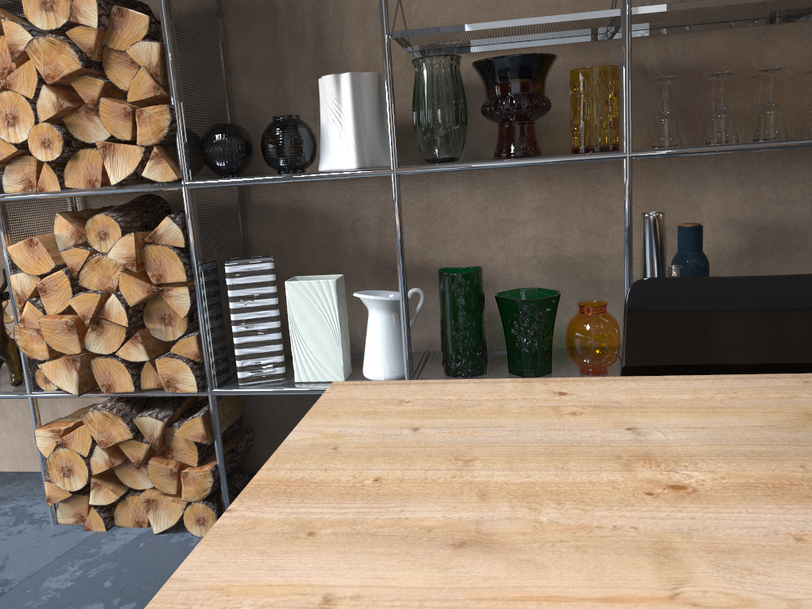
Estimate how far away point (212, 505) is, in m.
2.099
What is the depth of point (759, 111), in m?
1.786
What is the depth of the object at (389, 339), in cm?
197.4
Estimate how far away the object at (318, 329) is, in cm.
198.2
